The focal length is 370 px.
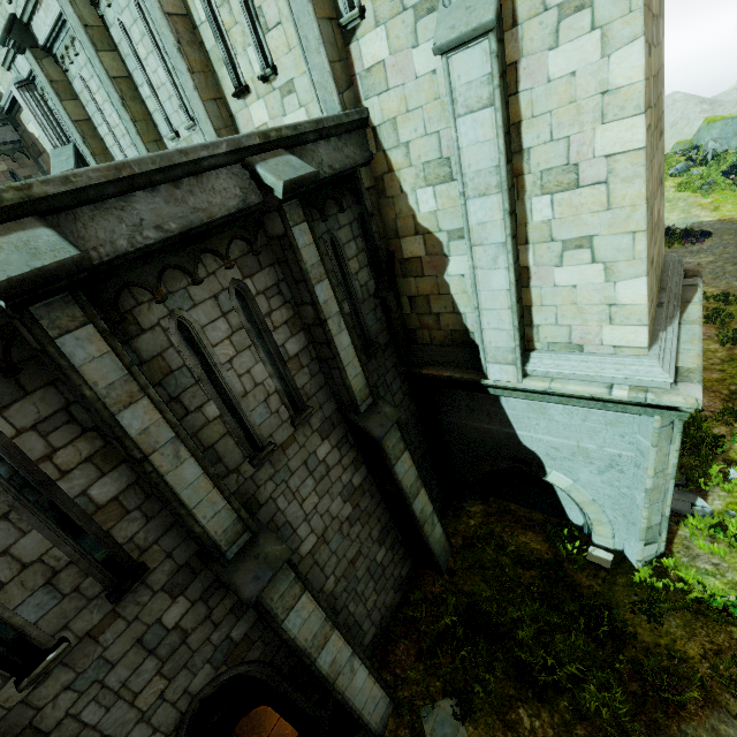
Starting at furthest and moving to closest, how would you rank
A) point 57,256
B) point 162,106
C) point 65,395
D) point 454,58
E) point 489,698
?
point 162,106 → point 489,698 → point 454,58 → point 65,395 → point 57,256

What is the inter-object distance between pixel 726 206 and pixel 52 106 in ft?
116

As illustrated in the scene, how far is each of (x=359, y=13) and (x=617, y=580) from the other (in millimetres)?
11918

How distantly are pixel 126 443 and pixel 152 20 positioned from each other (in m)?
8.94

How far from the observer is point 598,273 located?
5836 mm

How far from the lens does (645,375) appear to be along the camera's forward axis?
5.91 meters

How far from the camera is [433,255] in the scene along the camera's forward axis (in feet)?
24.1

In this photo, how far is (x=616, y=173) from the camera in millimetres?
5102

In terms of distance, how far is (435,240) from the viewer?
7.16 metres

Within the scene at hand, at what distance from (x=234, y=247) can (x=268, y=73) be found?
4.56m

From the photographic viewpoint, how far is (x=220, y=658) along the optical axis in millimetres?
5559

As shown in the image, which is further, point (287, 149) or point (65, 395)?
point (287, 149)

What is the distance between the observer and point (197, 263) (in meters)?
4.86

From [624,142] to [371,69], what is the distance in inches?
165

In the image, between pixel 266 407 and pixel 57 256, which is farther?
pixel 266 407

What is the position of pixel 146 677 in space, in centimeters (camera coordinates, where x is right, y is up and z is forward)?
(-289, -402, 480)

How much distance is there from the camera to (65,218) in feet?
11.9

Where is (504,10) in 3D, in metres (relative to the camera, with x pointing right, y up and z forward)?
(1.83, 4.79, 4.94)

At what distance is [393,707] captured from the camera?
7.53 meters

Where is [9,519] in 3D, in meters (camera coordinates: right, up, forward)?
(-3.59, -1.51, 3.69)

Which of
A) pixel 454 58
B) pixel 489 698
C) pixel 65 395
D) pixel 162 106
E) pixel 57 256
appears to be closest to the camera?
pixel 57 256

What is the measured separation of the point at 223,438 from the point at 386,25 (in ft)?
22.6
